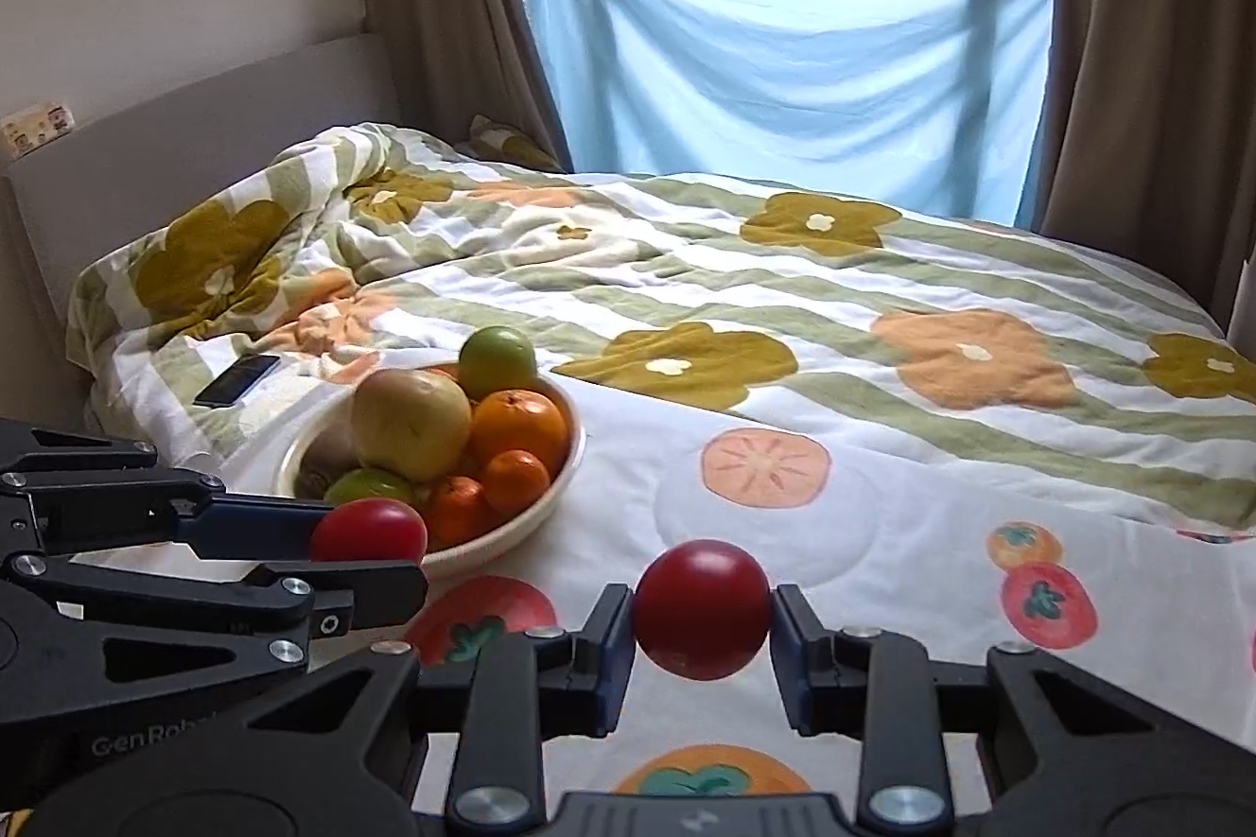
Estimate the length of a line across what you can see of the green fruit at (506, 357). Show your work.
Real size ≈ 5.0 cm
Opposite edges: (458, 370), (534, 351)
Apparent size = √((534 − 458)² + (370 − 351)²) = 78 px
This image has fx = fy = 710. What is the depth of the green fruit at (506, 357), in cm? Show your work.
Distance = focal length × real size ÷ apparent size = 710 × 5.0 ÷ 78 = 45.5 cm
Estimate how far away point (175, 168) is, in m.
1.047
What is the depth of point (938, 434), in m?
0.768
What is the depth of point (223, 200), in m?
0.907
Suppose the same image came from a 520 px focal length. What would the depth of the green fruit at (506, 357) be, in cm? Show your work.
Distance = focal length × real size ÷ apparent size = 520 × 5.0 ÷ 78 = 33.3 cm
